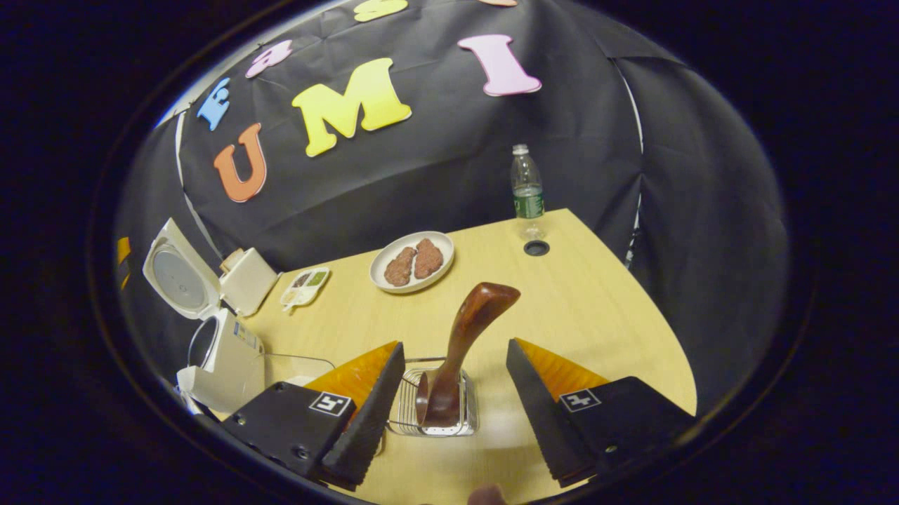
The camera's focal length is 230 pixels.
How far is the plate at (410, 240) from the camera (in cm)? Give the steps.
Actual size ≈ 19.7 cm
Edges: (370, 277), (454, 249)
Size in pixels = √((454 - 370)² + (277 - 249)²) = 89 px
Distance from the camera = focal length · actual size / size in pixels = 230 · 19.7 / 89 = 50.9 cm
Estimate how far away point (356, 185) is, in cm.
59.2
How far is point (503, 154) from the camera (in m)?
0.55
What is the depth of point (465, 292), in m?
0.38
